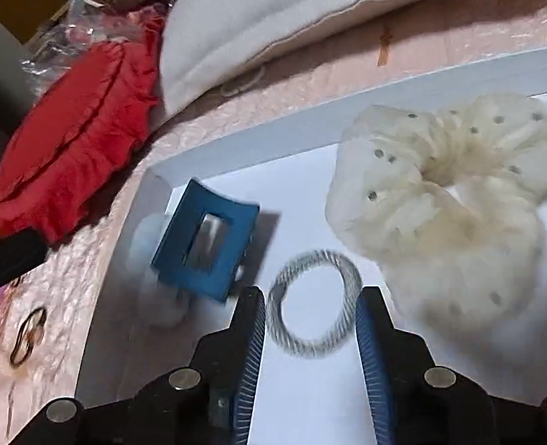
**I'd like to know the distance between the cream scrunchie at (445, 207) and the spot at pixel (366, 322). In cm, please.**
9.4

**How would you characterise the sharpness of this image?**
Somewhat soft and blurry

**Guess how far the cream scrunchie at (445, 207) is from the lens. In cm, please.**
17.5

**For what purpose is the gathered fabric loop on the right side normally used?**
Tying back hair

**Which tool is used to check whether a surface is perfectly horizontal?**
A spirit level

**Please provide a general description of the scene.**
A shallow white box or tray holds a cream fabric scrunchie with small dots, a grey ring and a blue object with an opening in it. Two dark gripper fingers extend into the view from the bottom, on either side of the ring. A red fabric item and a pale fabric item lie on a pinkish surface beyond the box.

